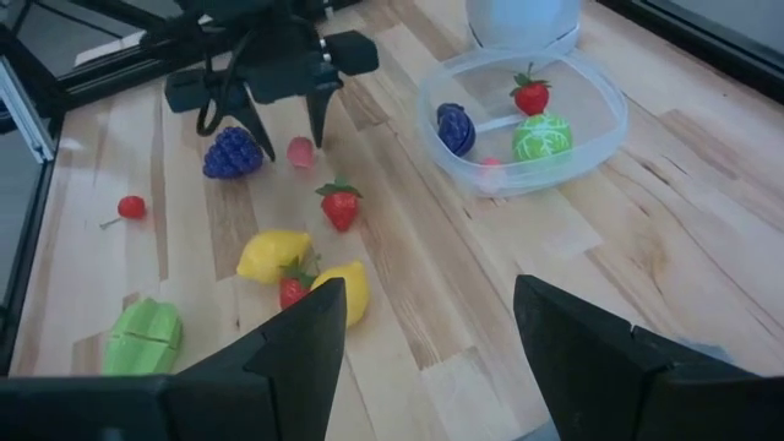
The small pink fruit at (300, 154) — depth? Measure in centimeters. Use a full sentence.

Relative to the camera, the small pink fruit at (300, 154) sits at a depth of 41.3 centimeters.

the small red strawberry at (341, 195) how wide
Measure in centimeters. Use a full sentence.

The breadth of the small red strawberry at (341, 195) is about 3.4 centimeters.

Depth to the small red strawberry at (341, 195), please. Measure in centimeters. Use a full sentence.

Along the camera's viewing axis, the small red strawberry at (341, 195) is 35.3 centimeters out.

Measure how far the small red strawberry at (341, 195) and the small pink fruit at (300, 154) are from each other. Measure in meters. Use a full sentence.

As the crow flies, the small red strawberry at (341, 195) to the small pink fruit at (300, 154) is 0.091 meters.

